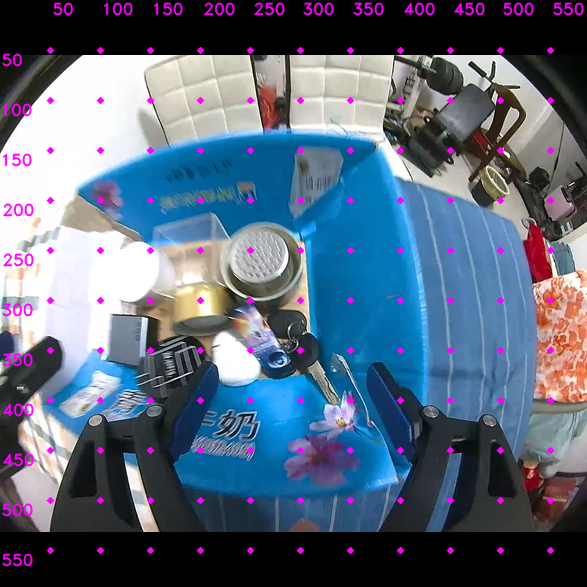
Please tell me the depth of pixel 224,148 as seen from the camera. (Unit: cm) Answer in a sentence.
The distance from the camera to pixel 224,148 comes out to 14.9 centimeters.
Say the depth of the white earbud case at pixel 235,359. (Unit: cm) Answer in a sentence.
From the lens, the white earbud case at pixel 235,359 is about 18.7 centimeters away.
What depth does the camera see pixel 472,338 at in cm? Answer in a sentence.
The depth of pixel 472,338 is 21.5 centimeters.
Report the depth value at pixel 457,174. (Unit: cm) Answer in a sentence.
The distance from the camera to pixel 457,174 comes out to 115.9 centimeters.
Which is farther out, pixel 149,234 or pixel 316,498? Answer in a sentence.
From the camera's viewpoint, the farther of pixel 149,234 and pixel 316,498 is pixel 149,234.
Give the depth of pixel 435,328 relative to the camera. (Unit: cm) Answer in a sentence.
The estimated depth of pixel 435,328 from the camera is 21.8 centimeters.
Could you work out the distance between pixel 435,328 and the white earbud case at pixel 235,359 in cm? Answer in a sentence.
In the real scene, pixel 435,328 and the white earbud case at pixel 235,359 are separated by 21.4 centimeters, point to point.
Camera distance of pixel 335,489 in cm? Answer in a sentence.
The distance from the camera to pixel 335,489 comes out to 9.3 centimeters.
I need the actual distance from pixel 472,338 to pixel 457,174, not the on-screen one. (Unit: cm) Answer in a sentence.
In the real scene, pixel 472,338 and pixel 457,174 are separated by 174.6 centimeters, point to point.
